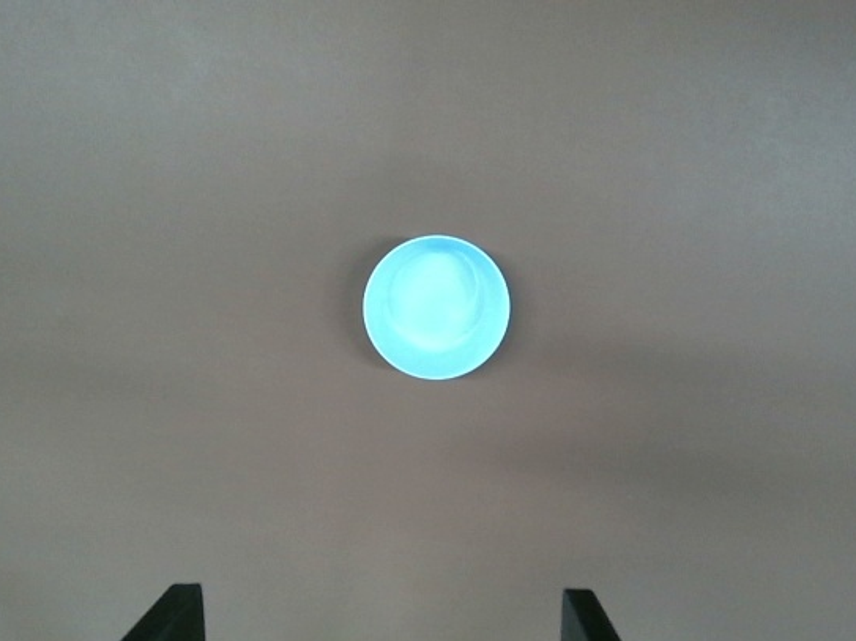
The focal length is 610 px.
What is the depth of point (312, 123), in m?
0.494
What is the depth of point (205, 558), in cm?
62.3
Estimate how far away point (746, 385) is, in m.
0.564
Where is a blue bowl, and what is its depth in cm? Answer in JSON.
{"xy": [435, 307], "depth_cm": 54.1}
